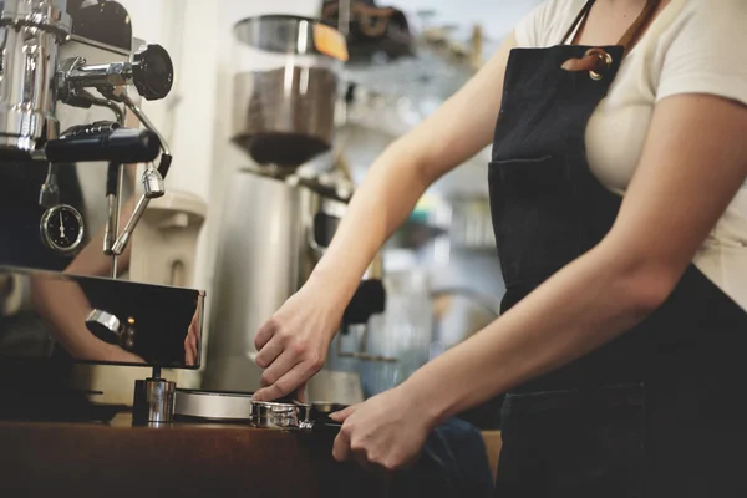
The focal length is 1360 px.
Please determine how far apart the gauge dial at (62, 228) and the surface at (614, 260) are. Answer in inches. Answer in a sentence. In the real scene, the gauge dial at (62, 228) and the surface at (614, 260) are separated by 31.1in, point to point.
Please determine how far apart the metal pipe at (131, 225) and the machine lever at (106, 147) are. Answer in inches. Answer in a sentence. In the real scene, the metal pipe at (131, 225) and the machine lever at (106, 147) are separated by 9.3in, point to point.
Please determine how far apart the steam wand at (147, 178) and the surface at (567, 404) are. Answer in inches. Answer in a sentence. In the real scene, the steam wand at (147, 178) and the surface at (567, 404) are separated by 23.6in, point to point.
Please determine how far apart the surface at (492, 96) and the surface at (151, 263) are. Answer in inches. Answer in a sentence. In the real scene, the surface at (492, 96) and the surface at (151, 263) are separated by 26.2in, point to point.
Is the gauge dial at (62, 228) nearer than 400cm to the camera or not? Yes
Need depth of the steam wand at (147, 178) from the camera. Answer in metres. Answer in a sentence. From where the picture was taken, the steam wand at (147, 178) is about 1.734m away.
